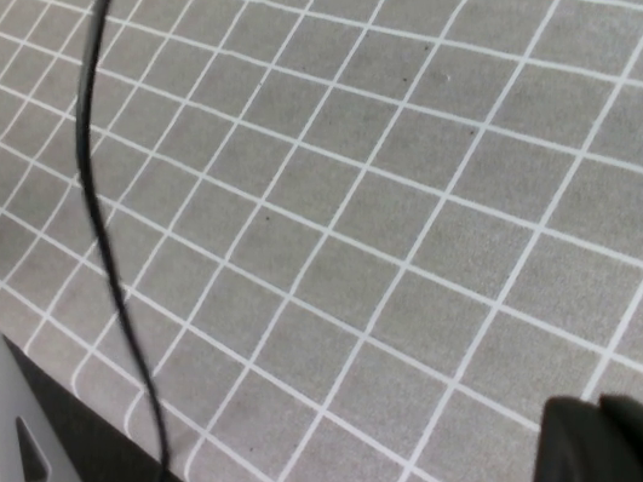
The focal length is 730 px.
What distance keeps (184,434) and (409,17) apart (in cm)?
25.7

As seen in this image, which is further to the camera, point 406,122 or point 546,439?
point 406,122

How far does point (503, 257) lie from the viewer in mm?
338

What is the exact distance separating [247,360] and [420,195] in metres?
0.120

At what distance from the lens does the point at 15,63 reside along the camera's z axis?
0.547m

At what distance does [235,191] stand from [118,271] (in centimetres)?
8.4

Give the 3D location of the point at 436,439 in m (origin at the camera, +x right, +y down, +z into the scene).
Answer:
(0.049, 0.085, 0.315)

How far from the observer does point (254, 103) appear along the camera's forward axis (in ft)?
1.441

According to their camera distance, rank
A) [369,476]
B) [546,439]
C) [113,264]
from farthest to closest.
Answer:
[113,264]
[369,476]
[546,439]

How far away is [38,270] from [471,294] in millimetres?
268

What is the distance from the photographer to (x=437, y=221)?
359mm

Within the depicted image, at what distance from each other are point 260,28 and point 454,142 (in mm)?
160

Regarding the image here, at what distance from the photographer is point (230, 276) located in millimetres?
394

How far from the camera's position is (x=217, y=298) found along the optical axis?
0.391 meters

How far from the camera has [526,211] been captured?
34.3cm

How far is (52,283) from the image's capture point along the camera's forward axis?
0.441 meters

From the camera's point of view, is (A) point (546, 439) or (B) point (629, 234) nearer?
(A) point (546, 439)

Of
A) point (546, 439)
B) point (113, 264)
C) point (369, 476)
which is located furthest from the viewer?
point (113, 264)

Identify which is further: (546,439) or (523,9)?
(523,9)

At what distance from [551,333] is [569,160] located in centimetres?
8.4

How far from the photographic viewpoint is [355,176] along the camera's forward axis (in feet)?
1.277

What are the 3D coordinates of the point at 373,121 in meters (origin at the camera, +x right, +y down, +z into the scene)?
(0.028, -0.065, 0.399)

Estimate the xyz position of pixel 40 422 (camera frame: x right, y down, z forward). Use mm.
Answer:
(-178, 115, 463)
